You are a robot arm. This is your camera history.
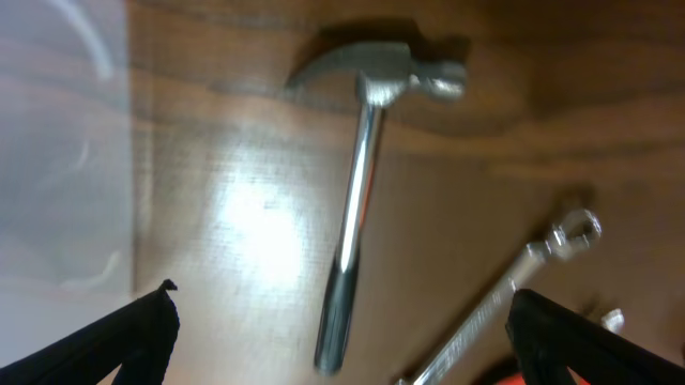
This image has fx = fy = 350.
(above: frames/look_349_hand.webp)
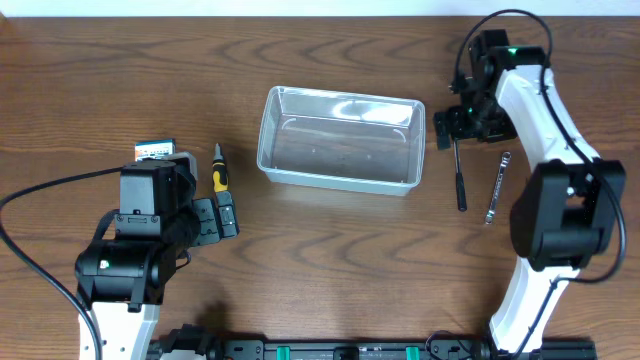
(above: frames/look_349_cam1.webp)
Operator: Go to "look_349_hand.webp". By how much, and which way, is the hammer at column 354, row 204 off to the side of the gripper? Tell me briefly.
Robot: 0.7 centimetres to the right, more or less.
